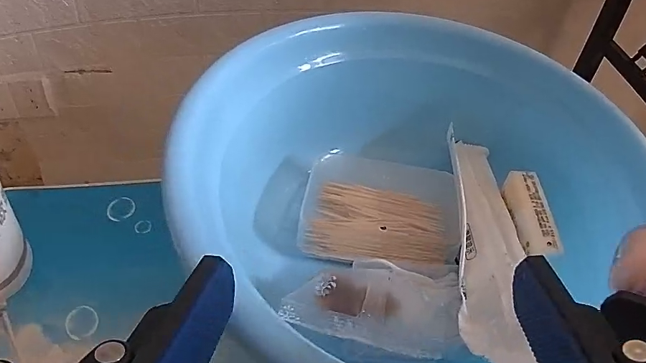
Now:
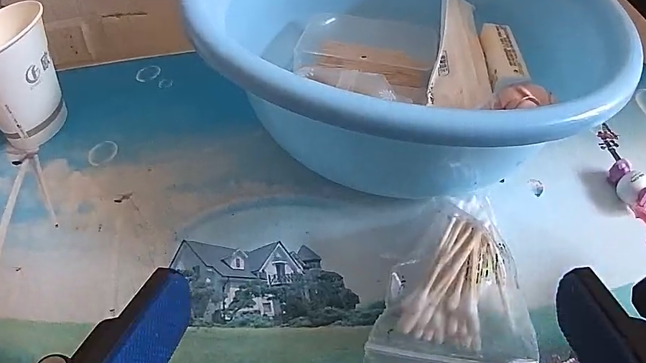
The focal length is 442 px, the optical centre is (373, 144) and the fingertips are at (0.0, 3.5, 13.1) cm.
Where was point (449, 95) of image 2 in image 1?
[481, 284]
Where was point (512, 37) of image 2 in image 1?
[541, 190]
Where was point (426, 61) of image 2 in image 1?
[443, 207]
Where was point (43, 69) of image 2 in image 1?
[0, 223]
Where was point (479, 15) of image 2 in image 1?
[496, 160]
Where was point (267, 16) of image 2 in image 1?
[261, 158]
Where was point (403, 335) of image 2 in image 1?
out of view
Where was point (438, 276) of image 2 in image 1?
out of view
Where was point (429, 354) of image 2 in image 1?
out of view
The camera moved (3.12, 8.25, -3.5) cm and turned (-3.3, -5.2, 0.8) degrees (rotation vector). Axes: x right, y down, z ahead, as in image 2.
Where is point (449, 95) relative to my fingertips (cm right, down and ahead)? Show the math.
In image 1: (481, 284)
Lens distortion: small
Without the rotation = (481, 284) rotated by (3.3, 5.2, -0.8) degrees = (524, 258)
Parallax in y = 258 − 95 = 163 px
Pixels from centre = 258 − 144 = 114 px
Depth = (focal length × move down − pixels from centre × move ahead) ÷ parallax = (442 × 8.25 − 114 × (-3.5)) ÷ 163 = (3646.5 − (-399)) ÷ 163 = 4045.5 ÷ 163 = 24.8 cm
Right of the camera = (x − centre x) × depth ÷ focal length = (449 − 373) × 24.8 ÷ 442 = 4.3 cm
Down from the camera = (y − centre y) × depth ÷ focal length = (95 − 144) × 24.8 ÷ 442 = -2.7 cm
Offset = (right, down, depth) − fingertips = (4.3, -2.7, 24.8) − (0.0, 3.5, 13.1) = (4.3, -6.2, 11.7) cm
Is that point where the fingertips would close? no
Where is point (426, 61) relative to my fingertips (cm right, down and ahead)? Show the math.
In image 1: (443, 207)
Lens distortion: small
Without the rotation = (443, 207) rotated by (3.3, 5.2, -0.8) degrees = (485, 181)
Parallax in y = 181 − 61 = 120 px
Pixels from centre = 181 − 144 = 37 px
Depth = (focal length × move down − pixels from centre × move ahead) ÷ parallax = (442 × 8.25 − 37 × (-3.5)) ÷ 120 = (3646.5 − (-129.5)) ÷ 120 = 3776 ÷ 120 = 31.5 cm
Right of the camera = (x − centre x) × depth ÷ focal length = (426 − 373) × 31.5 ÷ 442 = 3.8 cm
Down from the camera = (y − centre y) × depth ÷ focal length = (61 − 144) × 31.5 ÷ 442 = -5.9 cm
Offset = (right, down, depth) − fingertips = (3.8, -5.9, 31.5) − (0.0, 3.5, 13.1) = (3.8, -9.4, 18.4) cm
Is that point where the fingertips would close? no
